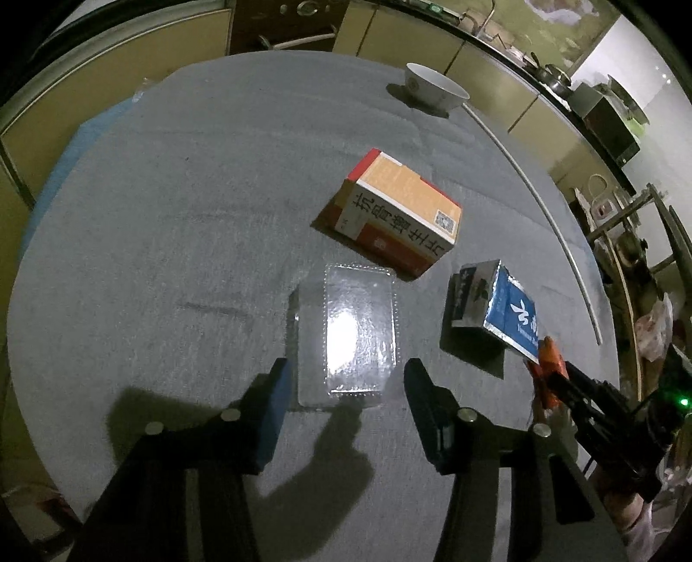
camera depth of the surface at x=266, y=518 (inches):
4.3
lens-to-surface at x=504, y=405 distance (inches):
7.1
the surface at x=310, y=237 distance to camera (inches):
7.3
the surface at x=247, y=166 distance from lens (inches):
7.7
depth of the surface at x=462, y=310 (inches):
7.2
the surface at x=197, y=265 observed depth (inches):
6.1
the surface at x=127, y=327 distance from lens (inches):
5.0
